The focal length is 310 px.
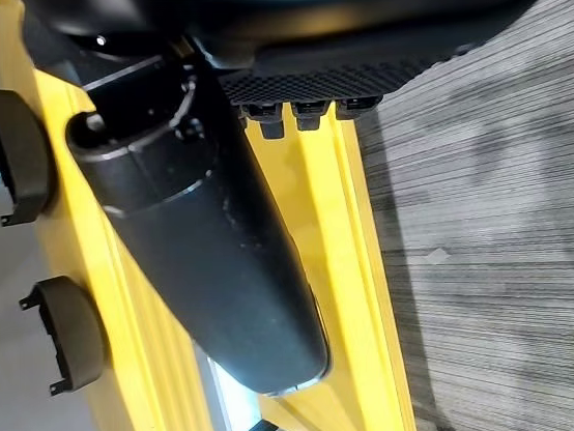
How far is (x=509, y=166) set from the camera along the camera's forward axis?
1.887 ft

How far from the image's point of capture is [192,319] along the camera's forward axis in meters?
0.074

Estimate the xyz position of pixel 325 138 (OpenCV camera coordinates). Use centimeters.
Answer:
(7.3, -14.5, 58.4)

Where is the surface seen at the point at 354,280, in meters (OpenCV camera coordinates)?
(0.128, 0.122, 0.592)

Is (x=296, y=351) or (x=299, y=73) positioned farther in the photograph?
(x=296, y=351)

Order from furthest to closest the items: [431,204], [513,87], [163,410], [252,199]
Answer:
[431,204] → [513,87] → [163,410] → [252,199]

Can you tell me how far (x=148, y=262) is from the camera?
65mm

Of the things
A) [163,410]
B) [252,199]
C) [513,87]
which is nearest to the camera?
[252,199]

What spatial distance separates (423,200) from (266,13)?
2.333 feet

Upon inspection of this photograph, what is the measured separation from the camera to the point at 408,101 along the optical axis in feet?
2.209

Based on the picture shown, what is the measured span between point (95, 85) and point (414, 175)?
71.8 cm

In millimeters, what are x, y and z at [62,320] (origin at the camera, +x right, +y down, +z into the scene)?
(-246, 115, 336)

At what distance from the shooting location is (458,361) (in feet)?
2.298

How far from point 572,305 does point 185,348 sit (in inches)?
25.22

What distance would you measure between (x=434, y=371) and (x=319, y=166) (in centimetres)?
55.8

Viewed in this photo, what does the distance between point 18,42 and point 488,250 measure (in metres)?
0.816

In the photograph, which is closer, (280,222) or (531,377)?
(280,222)

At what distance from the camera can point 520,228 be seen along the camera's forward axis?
581 millimetres

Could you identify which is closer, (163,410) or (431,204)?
(163,410)

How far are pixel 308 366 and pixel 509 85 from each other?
660 millimetres

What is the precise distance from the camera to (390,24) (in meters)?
0.049

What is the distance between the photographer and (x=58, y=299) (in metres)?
0.346

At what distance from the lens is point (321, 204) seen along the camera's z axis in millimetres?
614
